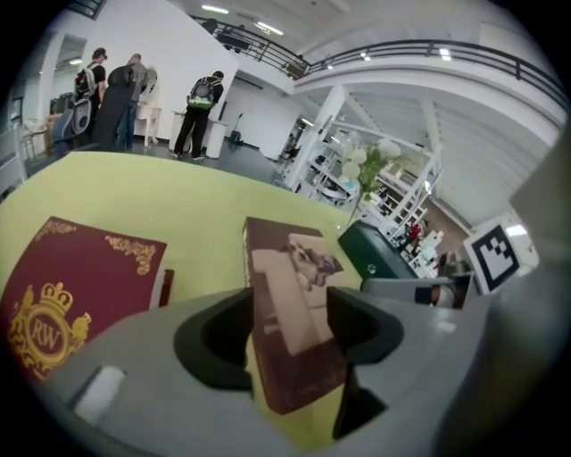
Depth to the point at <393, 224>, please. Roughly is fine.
1.4 m
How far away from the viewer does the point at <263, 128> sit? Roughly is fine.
4.7 m
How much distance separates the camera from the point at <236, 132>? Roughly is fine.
4.4 m
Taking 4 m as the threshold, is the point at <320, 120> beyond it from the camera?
no
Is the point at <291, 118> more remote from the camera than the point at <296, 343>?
yes
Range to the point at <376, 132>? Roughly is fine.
1.3 m
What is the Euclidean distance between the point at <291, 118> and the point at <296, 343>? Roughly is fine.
6.5 m
